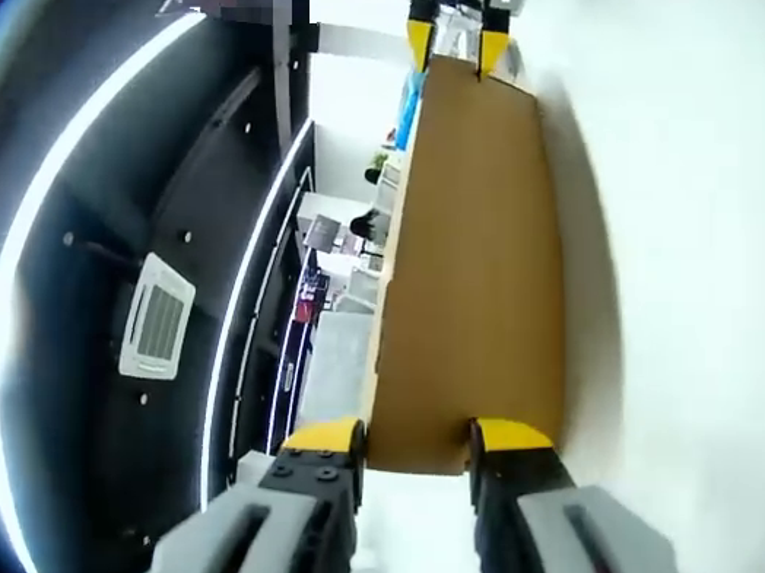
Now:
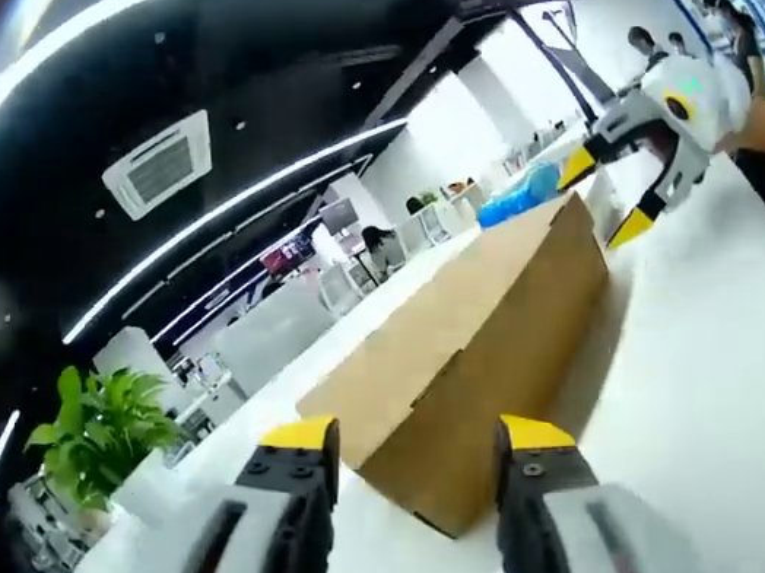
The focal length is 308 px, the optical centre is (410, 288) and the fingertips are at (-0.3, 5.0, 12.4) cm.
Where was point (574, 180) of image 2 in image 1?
[426, 51]
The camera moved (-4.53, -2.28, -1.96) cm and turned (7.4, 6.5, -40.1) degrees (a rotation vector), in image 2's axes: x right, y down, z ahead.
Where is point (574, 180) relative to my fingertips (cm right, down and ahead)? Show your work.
In image 1: (426, 51)
Lens distortion: too large to triangulate
Depth by eye: about 23.4 cm
Right of the camera: about 14.6 cm
Down from the camera: about -9.6 cm
From the fingertips = (right, down, depth) - fingertips = (14.6, -9.6, 23.4) - (-0.3, 5.0, 12.4) = (14.9, -14.6, 11.0) cm
Is that point where the fingertips would close? no
